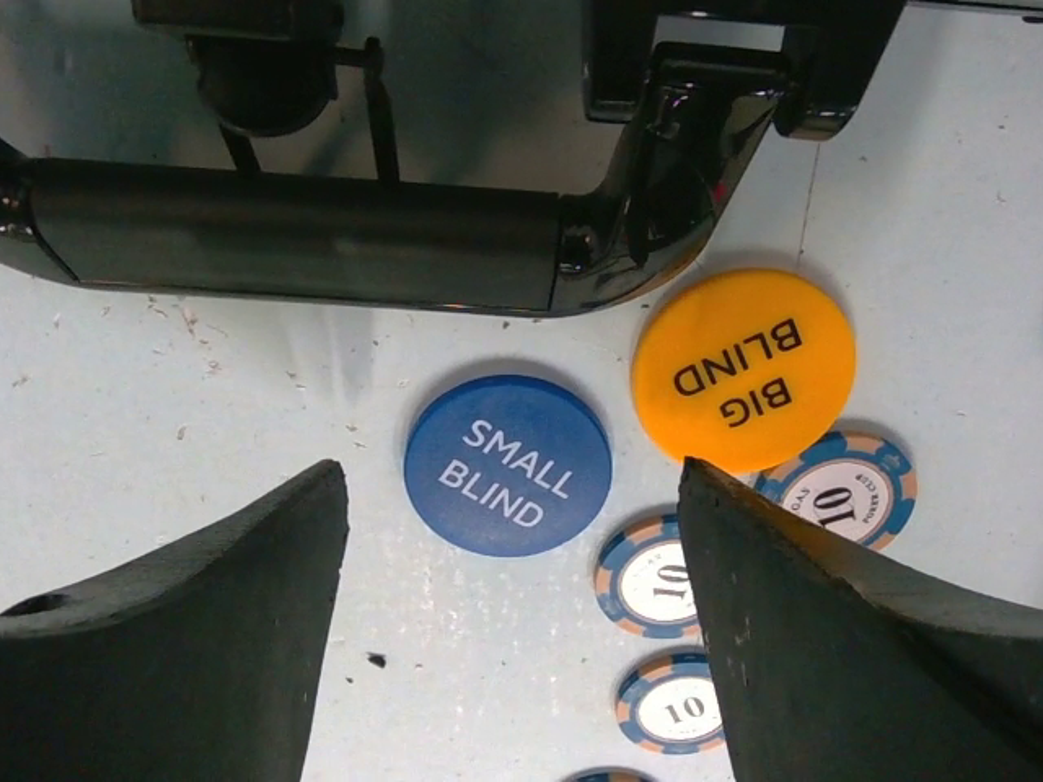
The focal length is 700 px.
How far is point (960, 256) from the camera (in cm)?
14.5
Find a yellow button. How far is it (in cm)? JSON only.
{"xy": [745, 349], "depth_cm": 15.1}
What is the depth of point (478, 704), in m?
0.20
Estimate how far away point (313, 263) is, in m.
0.12
